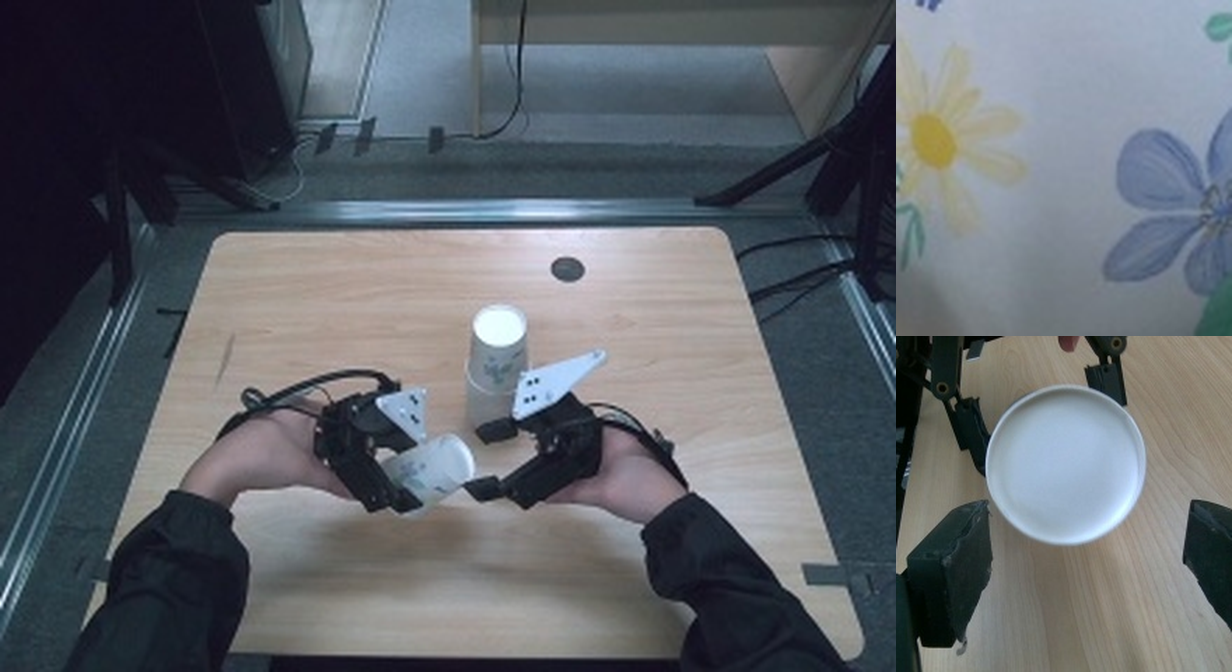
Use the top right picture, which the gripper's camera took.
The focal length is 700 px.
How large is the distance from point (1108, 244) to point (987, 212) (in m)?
0.01

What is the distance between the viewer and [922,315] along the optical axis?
0.08 metres

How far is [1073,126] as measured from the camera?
0.07 metres

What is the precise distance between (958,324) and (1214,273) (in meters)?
0.03

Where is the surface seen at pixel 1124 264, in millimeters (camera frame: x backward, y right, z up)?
(-74, 6, -10)

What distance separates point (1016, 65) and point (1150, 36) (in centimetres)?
1.3

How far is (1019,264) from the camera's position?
0.07 metres

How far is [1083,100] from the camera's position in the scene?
66 mm

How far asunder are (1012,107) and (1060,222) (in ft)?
0.04

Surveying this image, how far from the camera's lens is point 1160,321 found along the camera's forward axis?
7.8 cm

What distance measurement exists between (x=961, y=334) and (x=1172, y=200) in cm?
3.0

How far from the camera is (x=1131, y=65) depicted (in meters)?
0.07

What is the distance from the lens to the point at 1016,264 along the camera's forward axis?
0.245 feet

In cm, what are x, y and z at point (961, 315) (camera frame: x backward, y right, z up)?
(-8.0, -1.2, -1.7)

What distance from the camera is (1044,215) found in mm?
72

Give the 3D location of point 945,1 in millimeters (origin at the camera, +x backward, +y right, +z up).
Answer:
(-66, -11, 16)

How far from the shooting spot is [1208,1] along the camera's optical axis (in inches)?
2.50

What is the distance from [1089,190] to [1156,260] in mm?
11
